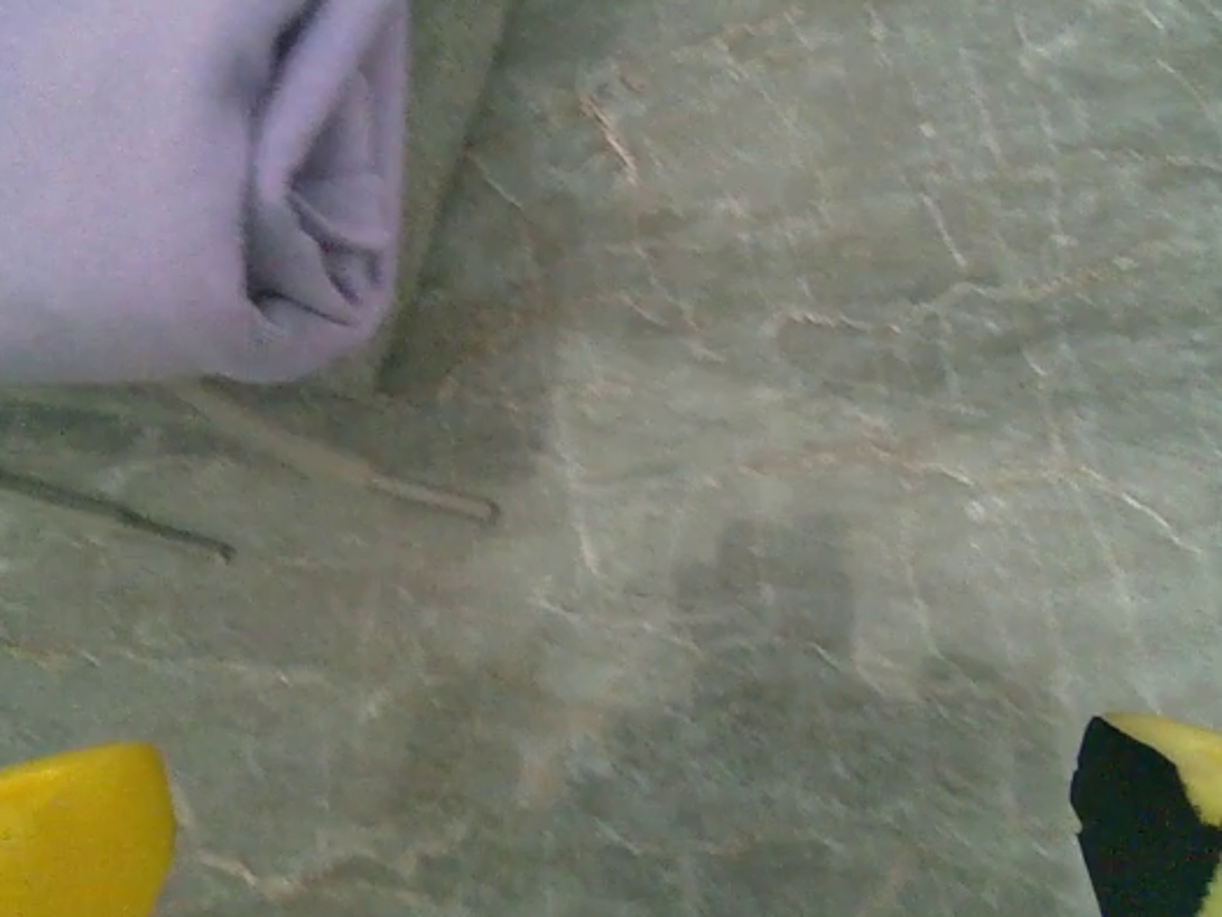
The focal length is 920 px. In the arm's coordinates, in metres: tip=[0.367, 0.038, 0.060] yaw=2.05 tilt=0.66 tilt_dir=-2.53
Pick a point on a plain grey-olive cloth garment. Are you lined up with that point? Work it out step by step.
Plain grey-olive cloth garment: at (482, 8)
Spot straight below the gripper: (653, 717)
Error right in the image ~ -0.025 m
Error up in the image ~ 0.116 m
Image right, in the arm's axes = (cos(yaw), sin(yaw)) = (cos(2.05), sin(2.05)) = (-0.461, 0.887)
Image up, in the arm's axes = (-sin(yaw), cos(yaw)) = (-0.887, -0.461)
Move = error right * image right + error up * image up = -0.025 * (-0.461, 0.887) + 0.116 * (-0.887, -0.461) = (-0.091, -0.076) m
Target = tip + move = (0.367, 0.038) + (-0.091, -0.076) = (0.276, -0.038) m
Length of the move = sqrt((-0.091)**2 + (-0.076)**2) = 0.119 m
Lined up (within 0.02 m)? 0.119 >= 0.02, so no
